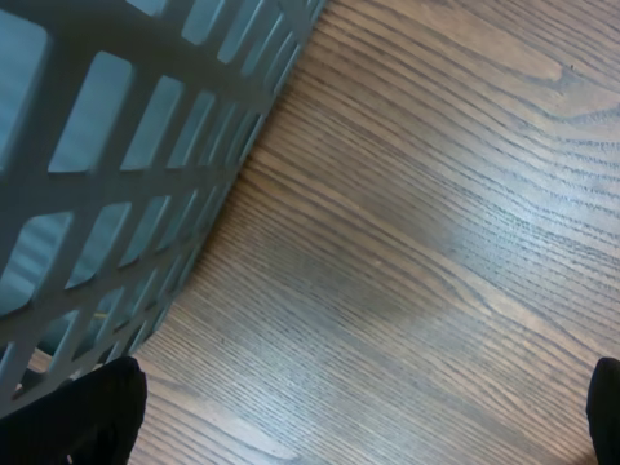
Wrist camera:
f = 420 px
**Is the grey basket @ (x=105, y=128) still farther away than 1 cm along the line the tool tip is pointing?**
yep

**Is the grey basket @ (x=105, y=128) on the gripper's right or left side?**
left

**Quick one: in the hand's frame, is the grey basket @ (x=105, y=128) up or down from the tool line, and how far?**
up by 5.2 cm

